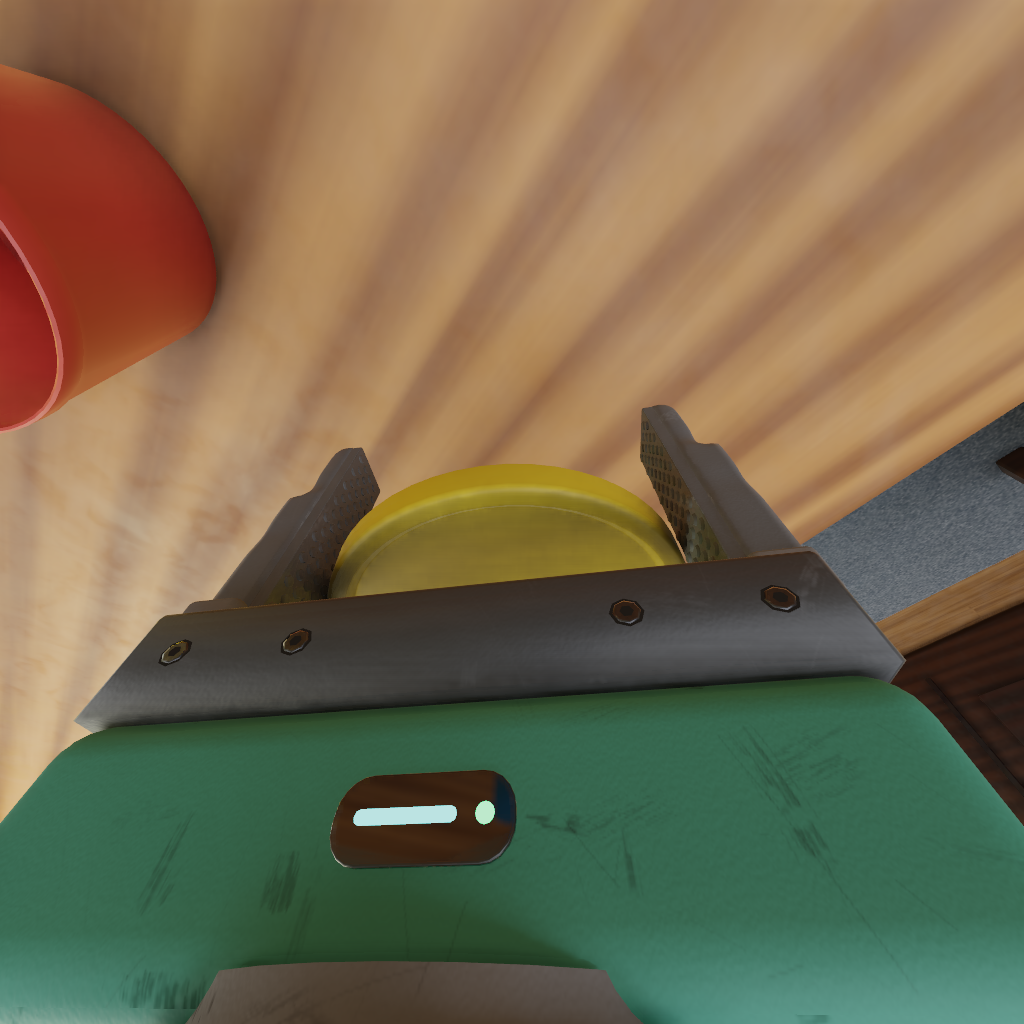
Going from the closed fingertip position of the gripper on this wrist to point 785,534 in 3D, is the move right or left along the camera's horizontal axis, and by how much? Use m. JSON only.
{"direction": "right", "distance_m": 0.059}

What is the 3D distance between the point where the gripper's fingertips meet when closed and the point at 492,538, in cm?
5.7

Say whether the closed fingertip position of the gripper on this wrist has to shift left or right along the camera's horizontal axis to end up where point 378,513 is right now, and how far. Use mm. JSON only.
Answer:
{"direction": "left", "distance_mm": 28}

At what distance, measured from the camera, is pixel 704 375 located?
0.208 m

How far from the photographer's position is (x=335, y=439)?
0.231 m

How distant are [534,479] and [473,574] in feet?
0.111

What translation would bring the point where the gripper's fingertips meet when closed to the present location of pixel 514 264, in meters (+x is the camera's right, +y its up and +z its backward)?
(0.005, 0.085, -0.028)

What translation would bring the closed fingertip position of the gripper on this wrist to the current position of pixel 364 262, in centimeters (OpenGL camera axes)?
(-6.0, 8.5, -2.8)

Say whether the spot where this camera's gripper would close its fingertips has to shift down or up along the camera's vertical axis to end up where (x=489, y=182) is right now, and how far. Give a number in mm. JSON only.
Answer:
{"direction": "up", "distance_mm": 106}

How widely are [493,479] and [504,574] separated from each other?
0.031 meters

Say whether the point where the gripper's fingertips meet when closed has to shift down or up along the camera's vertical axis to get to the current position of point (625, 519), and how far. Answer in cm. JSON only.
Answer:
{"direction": "down", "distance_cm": 2.3}

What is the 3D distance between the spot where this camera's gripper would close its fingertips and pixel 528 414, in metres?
0.077

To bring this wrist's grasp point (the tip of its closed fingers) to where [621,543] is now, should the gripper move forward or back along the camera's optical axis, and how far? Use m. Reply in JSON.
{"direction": "back", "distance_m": 0.046}

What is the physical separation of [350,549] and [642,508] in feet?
0.233

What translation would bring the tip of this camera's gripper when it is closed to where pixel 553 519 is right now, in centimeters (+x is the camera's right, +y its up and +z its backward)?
(1.4, -2.3, 5.3)

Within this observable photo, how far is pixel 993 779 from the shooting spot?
1293mm

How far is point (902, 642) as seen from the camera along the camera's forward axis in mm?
1580

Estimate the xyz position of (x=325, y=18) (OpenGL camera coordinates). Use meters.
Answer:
(-0.061, 0.162, -0.137)

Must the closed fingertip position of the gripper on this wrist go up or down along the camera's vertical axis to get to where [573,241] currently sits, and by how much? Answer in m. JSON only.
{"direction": "up", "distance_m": 0.091}

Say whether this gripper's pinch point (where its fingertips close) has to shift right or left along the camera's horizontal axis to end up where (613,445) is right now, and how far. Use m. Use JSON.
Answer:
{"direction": "right", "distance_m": 0.060}
